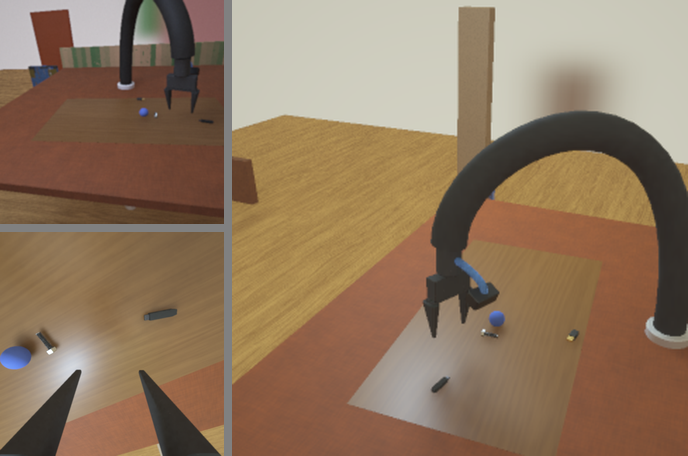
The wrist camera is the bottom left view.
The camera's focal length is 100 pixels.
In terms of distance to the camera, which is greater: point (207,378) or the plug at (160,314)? Point (207,378)
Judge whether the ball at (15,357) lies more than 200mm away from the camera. No
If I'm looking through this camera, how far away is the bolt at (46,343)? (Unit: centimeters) Around 15.1cm
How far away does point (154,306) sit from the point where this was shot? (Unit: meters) Around 0.147m
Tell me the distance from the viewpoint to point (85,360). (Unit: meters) Around 0.174m
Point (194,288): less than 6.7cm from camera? No
